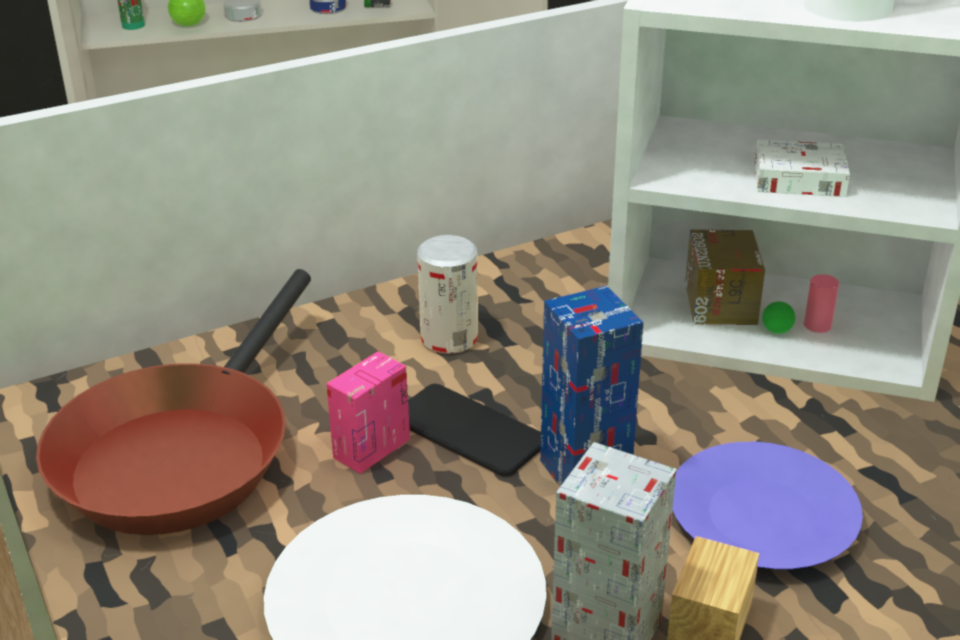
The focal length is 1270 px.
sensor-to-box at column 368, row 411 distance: 123 cm
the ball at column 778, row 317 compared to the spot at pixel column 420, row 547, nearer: The spot at pixel column 420, row 547
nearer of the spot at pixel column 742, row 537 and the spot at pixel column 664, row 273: The spot at pixel column 742, row 537
